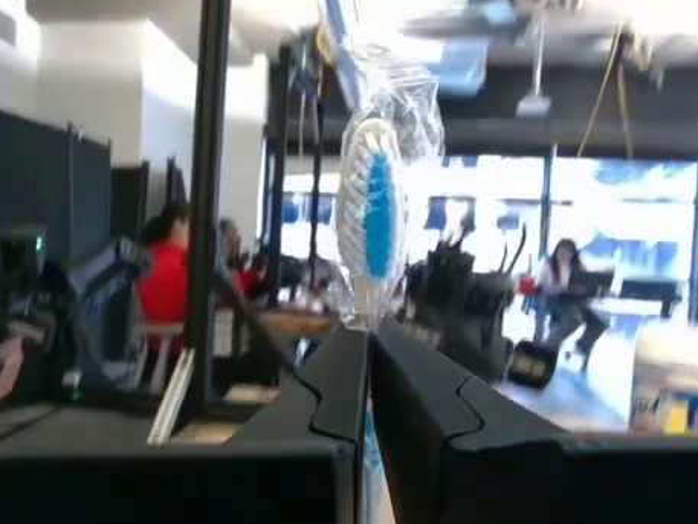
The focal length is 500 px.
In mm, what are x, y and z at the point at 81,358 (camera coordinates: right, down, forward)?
(-431, 155, 782)

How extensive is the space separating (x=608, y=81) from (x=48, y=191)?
4346 millimetres

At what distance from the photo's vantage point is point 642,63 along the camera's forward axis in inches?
160.40

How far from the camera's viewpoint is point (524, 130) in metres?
4.257

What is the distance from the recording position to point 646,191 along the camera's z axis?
13.786 ft

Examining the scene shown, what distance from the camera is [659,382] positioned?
49.4 cm

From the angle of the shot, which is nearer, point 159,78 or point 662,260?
point 159,78

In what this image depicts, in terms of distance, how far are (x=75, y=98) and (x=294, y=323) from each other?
3008mm

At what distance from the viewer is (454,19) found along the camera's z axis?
3361 mm

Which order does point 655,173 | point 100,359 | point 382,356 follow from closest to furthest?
point 382,356 → point 100,359 → point 655,173

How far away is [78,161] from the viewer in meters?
3.272

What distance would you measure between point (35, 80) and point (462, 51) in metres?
3.138

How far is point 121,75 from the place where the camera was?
11.962 feet

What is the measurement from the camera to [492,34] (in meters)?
3.505

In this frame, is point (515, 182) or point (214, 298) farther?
point (515, 182)

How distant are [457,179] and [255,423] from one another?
4406mm

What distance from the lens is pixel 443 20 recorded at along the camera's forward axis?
133.28 inches

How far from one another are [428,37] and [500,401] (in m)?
3.916

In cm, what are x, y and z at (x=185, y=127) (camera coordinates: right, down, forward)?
(-135.1, -111.1, 403.3)

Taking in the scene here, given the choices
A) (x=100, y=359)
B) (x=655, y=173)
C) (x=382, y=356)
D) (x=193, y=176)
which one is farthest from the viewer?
(x=655, y=173)

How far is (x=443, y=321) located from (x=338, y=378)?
1.599ft

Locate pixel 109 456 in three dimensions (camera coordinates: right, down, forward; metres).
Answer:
(-0.017, 0.013, 0.034)

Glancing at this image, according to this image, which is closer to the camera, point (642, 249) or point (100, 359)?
point (100, 359)
